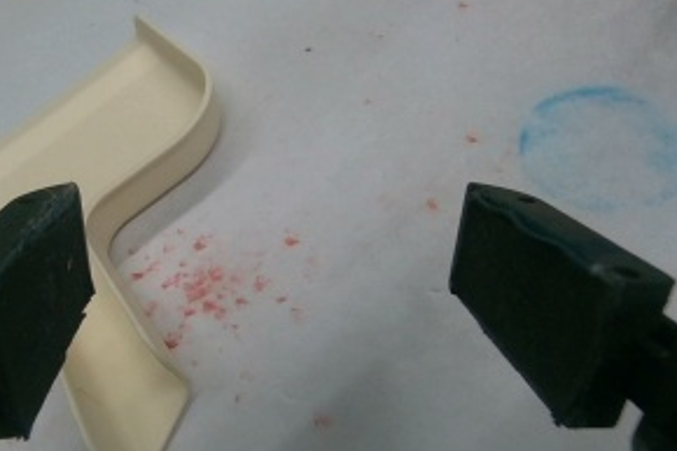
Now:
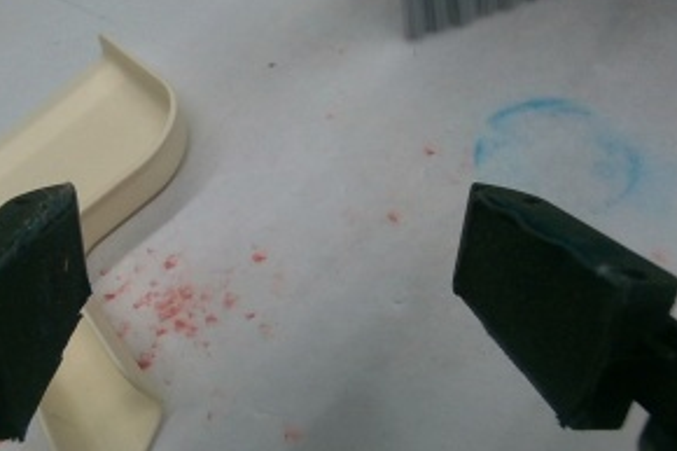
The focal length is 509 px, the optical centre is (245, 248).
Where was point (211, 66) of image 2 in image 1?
[246, 50]
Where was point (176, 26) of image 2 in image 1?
[211, 10]
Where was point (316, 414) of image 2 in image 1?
[347, 401]
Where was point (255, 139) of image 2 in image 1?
[290, 122]
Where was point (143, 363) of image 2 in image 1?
[170, 343]
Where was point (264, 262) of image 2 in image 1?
[297, 246]
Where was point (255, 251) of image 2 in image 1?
[288, 234]
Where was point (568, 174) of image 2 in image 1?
[620, 164]
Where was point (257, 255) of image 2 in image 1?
[290, 239]
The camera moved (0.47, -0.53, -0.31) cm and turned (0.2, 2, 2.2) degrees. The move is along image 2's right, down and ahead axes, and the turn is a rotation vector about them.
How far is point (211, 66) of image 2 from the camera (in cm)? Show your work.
Match in image 1: (246, 50)
Lens distortion: small
Without the rotation = (246, 50) rotated by (-0.2, -2, -2.2) degrees = (221, 52)
Disparity in y = 52 - 66 = -14 px
Pixels from centre = 52 - 248 = -196 px
Depth = (focal length · move down - pixels from centre · move ahead) / disparity = (509 · (-0.53) - (-196) · (-0.31)) / (-14) = (-269.77 - 60.76) / (-14) = -330.53 / (-14) = 23.6 cm
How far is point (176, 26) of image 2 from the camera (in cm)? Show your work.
Match in image 1: (211, 10)
Lens distortion: small
Without the rotation = (211, 10) rotated by (-0.2, -2, -2.2) degrees = (184, 13)
Disparity in y = 13 - 26 = -13 px
Pixels from centre = 13 - 248 = -235 px
Depth = (focal length · move down - pixels from centre · move ahead) / disparity = (509 · (-0.53) - (-235) · (-0.31)) / (-13) = (-269.77 - 72.85) / (-13) = -342.62 / (-13) = 26.4 cm
